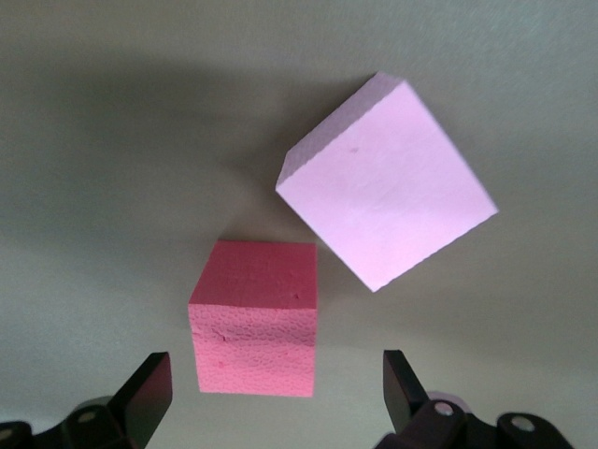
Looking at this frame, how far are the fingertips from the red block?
~2 centimeters

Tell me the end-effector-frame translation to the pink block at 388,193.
4 centimeters to the right, then 7 centimeters up, then 2 centimeters back

